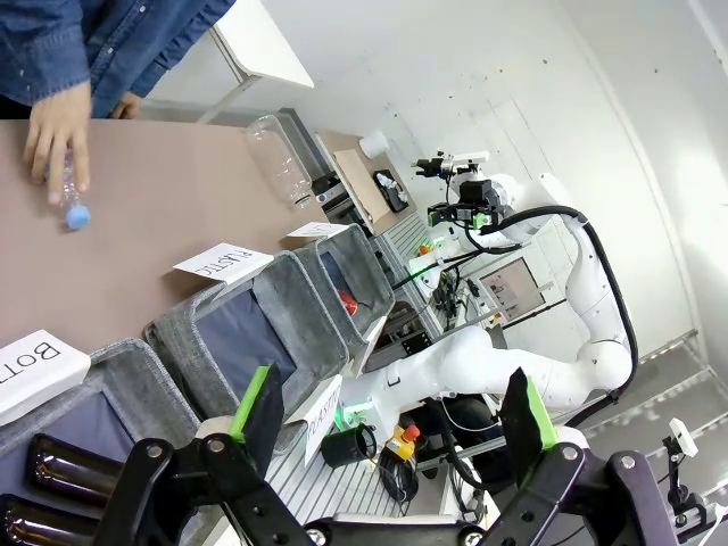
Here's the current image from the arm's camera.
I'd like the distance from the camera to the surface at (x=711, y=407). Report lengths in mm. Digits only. 2152
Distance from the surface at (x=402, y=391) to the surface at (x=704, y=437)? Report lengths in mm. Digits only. 2502
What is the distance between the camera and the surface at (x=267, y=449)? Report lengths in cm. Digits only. 11.8
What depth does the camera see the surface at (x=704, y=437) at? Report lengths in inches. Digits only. 78.4
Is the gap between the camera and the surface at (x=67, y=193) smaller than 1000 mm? yes
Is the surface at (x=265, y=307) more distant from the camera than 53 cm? yes
